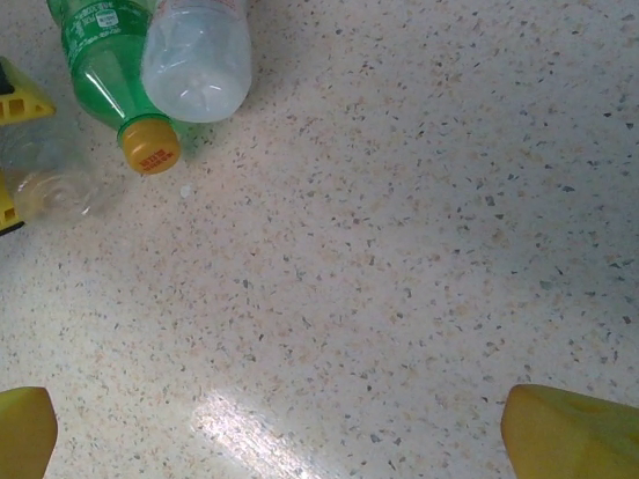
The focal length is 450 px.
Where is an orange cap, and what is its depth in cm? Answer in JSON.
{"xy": [151, 147], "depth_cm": 23.7}
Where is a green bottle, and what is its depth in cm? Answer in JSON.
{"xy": [104, 42], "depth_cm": 24.6}
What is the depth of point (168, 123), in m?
0.245
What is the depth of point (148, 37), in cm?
22.7
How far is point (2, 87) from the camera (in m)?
0.251
